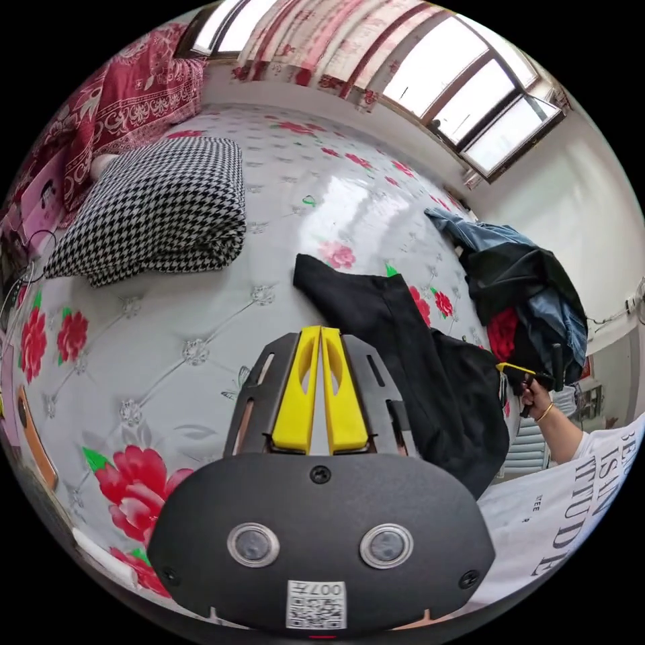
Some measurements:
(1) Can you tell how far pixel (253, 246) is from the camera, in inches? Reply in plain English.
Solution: Along the camera's viewing axis, pixel (253, 246) is 11.3 in out.
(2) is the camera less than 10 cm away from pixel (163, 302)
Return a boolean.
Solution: False
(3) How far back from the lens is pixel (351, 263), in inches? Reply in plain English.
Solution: The depth of pixel (351, 263) is 14.2 in.
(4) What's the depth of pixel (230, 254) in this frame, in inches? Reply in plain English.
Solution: In camera coordinates, pixel (230, 254) has a depth of 9.3 in.
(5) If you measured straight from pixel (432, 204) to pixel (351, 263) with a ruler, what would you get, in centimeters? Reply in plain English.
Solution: Measured in 3D, the distance from pixel (432, 204) to pixel (351, 263) is 93.3 cm.
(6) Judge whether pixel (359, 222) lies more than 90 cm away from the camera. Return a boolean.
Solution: False
